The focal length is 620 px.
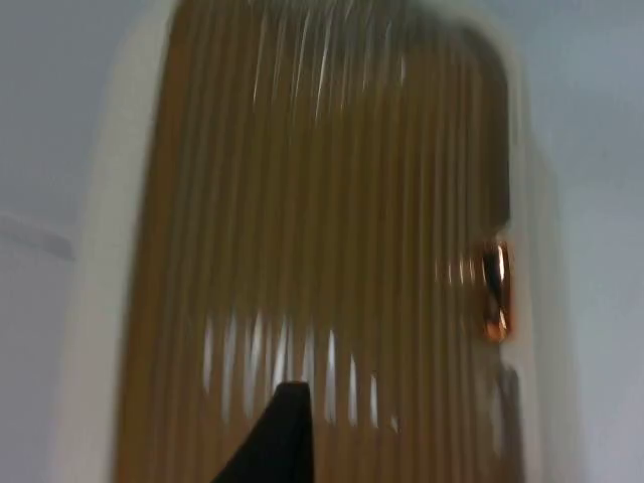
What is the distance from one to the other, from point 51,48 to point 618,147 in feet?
1.345

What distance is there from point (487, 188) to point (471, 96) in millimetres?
50

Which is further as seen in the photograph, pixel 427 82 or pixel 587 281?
pixel 587 281

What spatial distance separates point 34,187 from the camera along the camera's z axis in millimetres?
468

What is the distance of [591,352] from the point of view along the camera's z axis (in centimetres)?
38.5

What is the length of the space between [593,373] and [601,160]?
14.1 centimetres

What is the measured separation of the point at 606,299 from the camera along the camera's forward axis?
38.9 centimetres

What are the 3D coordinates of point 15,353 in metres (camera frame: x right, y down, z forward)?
(-0.237, 0.077, 0.476)

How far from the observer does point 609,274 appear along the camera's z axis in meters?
0.392

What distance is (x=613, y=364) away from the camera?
0.376 m

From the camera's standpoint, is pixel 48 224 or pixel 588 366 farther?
pixel 48 224

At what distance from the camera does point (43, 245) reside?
0.478 metres

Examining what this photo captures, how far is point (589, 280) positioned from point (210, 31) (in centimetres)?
27.4

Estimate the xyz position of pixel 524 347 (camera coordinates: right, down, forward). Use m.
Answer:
(0.089, 0.043, 0.279)

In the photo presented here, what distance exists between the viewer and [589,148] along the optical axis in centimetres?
42.2

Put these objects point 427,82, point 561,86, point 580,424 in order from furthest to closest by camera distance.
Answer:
point 561,86
point 580,424
point 427,82

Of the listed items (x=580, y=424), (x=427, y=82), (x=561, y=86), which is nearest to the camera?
(x=427, y=82)

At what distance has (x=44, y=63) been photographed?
463mm

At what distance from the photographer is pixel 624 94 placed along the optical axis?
418mm

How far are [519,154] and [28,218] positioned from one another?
1.175ft

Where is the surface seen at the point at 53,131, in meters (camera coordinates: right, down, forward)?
(-0.207, -0.093, 0.474)

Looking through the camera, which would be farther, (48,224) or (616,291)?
(48,224)
